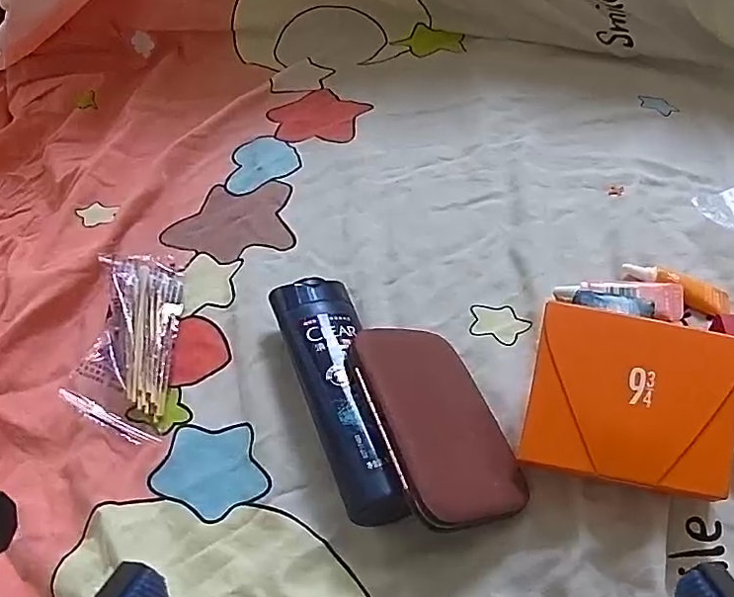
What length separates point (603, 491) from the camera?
0.838 feet

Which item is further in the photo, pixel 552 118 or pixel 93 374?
pixel 552 118

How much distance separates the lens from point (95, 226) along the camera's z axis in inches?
15.79

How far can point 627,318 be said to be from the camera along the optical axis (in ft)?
0.860

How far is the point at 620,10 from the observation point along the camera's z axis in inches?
17.85

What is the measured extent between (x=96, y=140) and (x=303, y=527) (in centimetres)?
37.6

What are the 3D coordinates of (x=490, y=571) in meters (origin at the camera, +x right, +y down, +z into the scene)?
(0.054, 0.121, 0.246)

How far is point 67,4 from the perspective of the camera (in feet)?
1.538

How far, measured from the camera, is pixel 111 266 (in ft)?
1.239

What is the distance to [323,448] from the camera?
0.276m

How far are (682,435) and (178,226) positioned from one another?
0.336 metres

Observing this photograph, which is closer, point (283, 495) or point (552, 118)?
point (283, 495)

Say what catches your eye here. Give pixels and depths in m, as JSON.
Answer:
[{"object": "swab bag", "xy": [140, 345], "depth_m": 0.326}, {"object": "bed", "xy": [614, 197], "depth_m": 0.384}, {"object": "bottle", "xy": [343, 404], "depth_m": 0.274}, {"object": "brown case", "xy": [442, 429], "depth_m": 0.263}, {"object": "orange box", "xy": [629, 399], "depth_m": 0.247}]

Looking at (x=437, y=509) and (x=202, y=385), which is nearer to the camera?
(x=437, y=509)

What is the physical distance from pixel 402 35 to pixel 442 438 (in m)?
0.420

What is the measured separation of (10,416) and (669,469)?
14.16 inches

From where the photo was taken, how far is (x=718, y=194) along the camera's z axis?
1.252 feet

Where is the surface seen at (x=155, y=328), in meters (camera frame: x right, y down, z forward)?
(-0.122, 0.014, 0.336)
